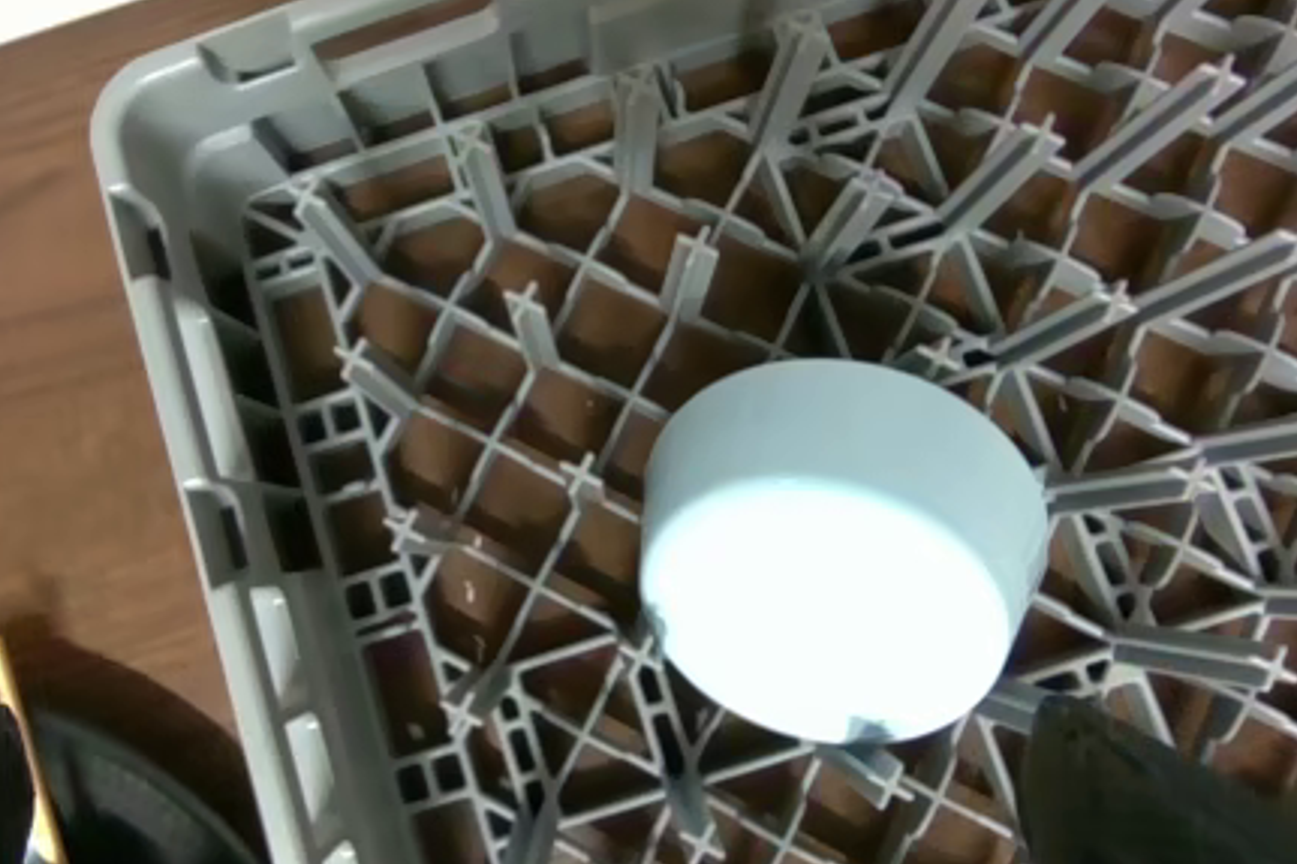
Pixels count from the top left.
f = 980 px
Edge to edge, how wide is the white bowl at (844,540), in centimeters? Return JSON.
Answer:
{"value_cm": 10.5}
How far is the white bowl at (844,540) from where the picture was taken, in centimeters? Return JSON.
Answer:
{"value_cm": 24.8}
